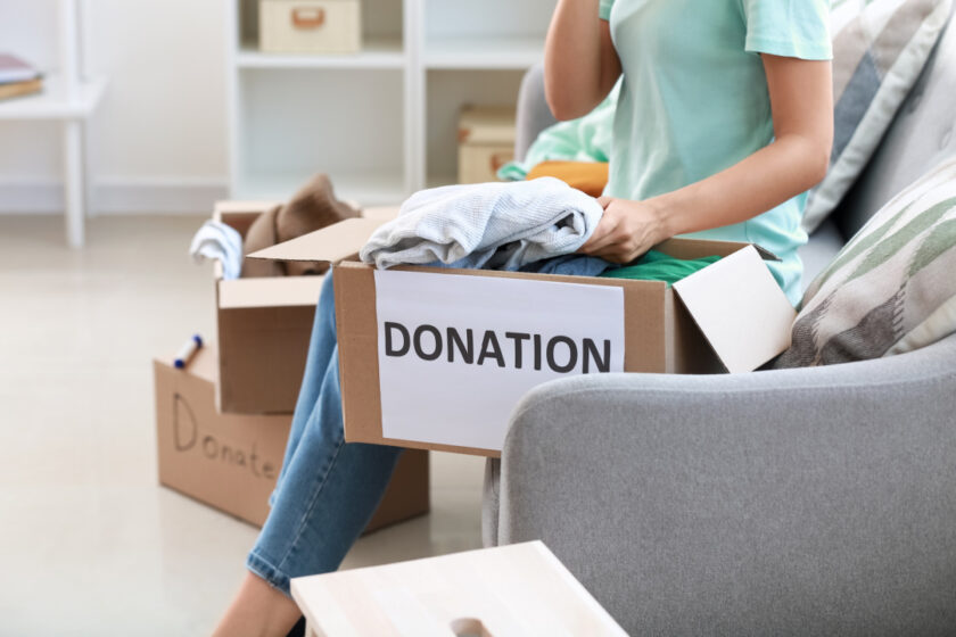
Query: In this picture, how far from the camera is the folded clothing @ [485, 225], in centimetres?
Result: 202 centimetres
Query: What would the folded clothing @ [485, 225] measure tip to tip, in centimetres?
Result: 28 centimetres
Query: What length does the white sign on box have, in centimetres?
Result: 29 centimetres
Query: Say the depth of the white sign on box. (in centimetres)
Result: 208 centimetres
